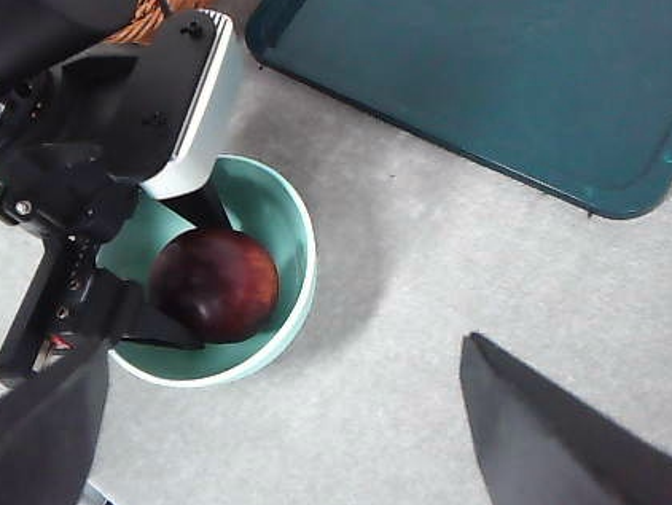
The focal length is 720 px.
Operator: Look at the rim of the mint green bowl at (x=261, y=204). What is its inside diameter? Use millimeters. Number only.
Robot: 105
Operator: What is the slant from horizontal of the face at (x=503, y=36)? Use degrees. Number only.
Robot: 1
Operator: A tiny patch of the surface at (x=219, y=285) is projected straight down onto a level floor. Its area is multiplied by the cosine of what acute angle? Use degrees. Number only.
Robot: 34
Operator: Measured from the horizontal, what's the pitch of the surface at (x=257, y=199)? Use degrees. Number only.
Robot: 67
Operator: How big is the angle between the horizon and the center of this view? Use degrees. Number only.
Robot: 67
